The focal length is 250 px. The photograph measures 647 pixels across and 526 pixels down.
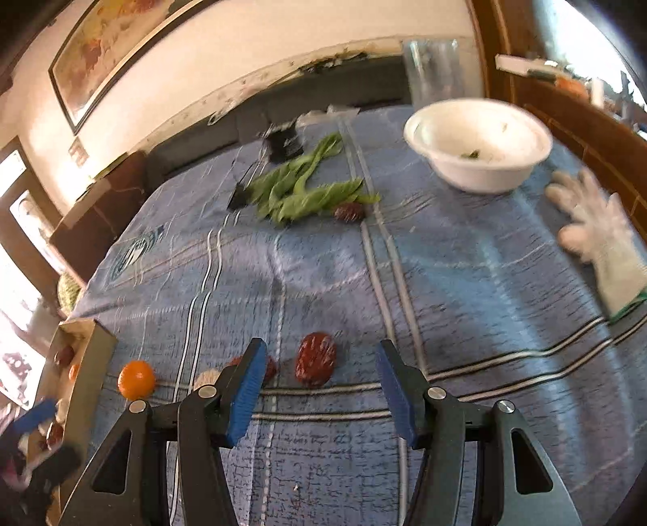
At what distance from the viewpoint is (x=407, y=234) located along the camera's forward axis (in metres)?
0.167

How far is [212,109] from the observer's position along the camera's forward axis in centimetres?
116.5

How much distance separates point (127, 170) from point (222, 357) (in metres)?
1.836

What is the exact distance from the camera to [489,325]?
0.107m

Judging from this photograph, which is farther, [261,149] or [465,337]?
[261,149]

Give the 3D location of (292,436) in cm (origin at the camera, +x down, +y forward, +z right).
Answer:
(8.5, 11.5, -1.5)

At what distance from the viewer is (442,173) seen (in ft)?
0.648

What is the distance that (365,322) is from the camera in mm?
147

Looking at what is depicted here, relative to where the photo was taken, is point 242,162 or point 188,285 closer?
point 188,285

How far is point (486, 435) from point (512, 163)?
0.185m

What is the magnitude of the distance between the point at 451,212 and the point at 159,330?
0.277m

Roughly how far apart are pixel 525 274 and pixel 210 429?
189 mm

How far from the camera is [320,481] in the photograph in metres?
0.095

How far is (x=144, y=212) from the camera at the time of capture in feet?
1.543

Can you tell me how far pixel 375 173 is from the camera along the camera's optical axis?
0.834ft

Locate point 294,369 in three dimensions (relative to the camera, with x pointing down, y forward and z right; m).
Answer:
(0.054, 0.142, -0.015)

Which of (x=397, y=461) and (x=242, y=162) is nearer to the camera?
(x=397, y=461)

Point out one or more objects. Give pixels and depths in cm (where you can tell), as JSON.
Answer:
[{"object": "wrinkled red date", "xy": [316, 363], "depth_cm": 12.8}, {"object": "pale glove", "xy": [598, 239]}, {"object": "white bowl", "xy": [477, 141], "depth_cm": 20.6}, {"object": "loose orange", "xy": [137, 379], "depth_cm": 14.3}, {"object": "pale chunk", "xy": [207, 378], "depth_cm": 13.4}]
